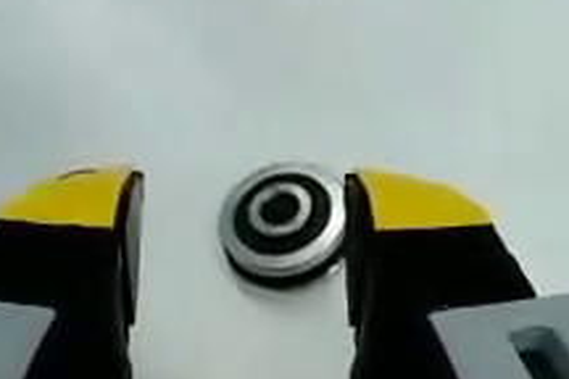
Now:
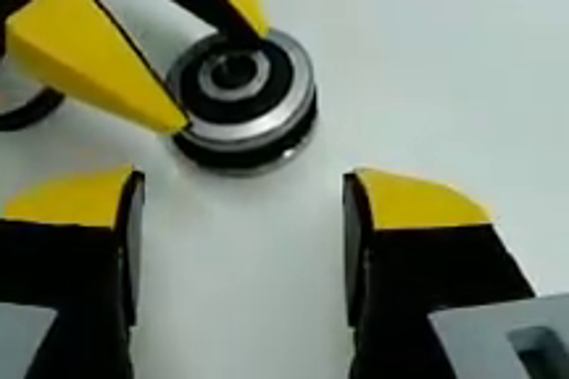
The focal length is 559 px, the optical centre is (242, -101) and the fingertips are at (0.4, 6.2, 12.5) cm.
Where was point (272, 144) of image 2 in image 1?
[314, 268]
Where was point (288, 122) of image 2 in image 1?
[328, 250]
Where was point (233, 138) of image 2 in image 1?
[280, 266]
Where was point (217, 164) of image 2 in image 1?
[265, 283]
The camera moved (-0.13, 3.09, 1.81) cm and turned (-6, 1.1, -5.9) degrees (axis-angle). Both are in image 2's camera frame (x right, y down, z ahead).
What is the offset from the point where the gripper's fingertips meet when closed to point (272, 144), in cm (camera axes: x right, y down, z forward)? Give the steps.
Same point in image 1: (314, 268)
Lens distortion: too large to triangulate
Estimated depth ~ 13.3 cm
Right of the camera ~ 0.8 cm
Down from the camera ~ 6.3 cm
From the fingertips = (right, down, depth) - fingertips = (0.8, 6.3, 13.3) - (0.4, 6.2, 12.5) = (0.4, 0.1, 0.8) cm
If I closed now, would that point be between the fingertips? maybe
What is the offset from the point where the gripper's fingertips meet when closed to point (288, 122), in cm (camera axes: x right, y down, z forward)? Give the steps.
Same point in image 1: (328, 250)
Lens distortion: too large to triangulate
Estimated depth ~ 13.4 cm
Right of the camera ~ 1.2 cm
Down from the camera ~ 5.7 cm
From the fingertips = (right, down, depth) - fingertips = (1.2, 5.7, 13.4) - (0.4, 6.2, 12.5) = (0.8, -0.5, 0.9) cm
If I closed now, would that point be between the fingertips? maybe
